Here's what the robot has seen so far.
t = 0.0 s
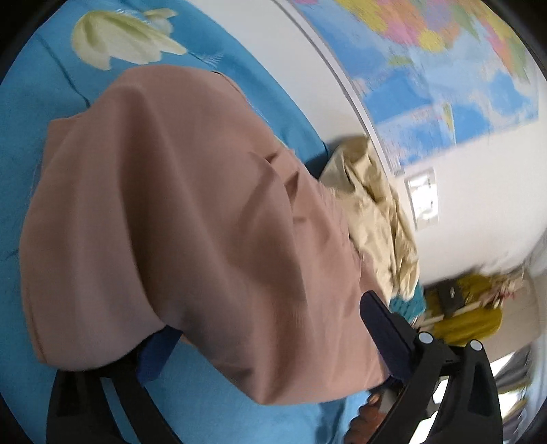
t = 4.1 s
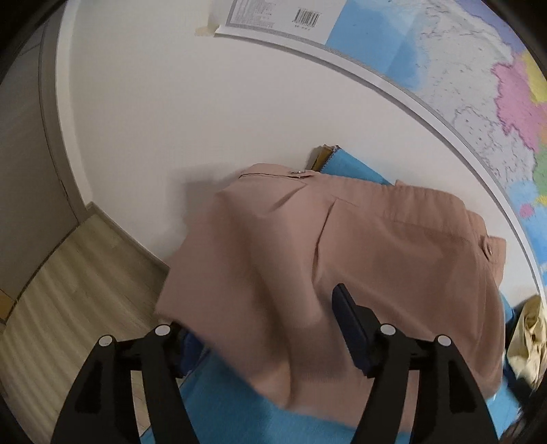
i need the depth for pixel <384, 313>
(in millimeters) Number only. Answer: 119
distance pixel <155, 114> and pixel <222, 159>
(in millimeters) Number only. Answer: 175
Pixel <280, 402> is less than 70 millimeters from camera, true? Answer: no
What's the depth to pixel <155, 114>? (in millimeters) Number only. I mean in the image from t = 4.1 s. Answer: 305
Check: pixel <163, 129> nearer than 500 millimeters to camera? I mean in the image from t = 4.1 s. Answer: yes
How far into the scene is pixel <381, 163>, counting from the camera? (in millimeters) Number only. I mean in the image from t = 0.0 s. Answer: 411
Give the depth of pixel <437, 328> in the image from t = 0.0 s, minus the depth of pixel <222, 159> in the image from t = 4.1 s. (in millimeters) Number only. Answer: 549
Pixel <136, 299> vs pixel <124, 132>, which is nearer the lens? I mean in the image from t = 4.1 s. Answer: pixel <124, 132>
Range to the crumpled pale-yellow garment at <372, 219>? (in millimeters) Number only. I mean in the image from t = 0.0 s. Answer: 353
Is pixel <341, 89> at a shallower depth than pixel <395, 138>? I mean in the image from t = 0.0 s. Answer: yes
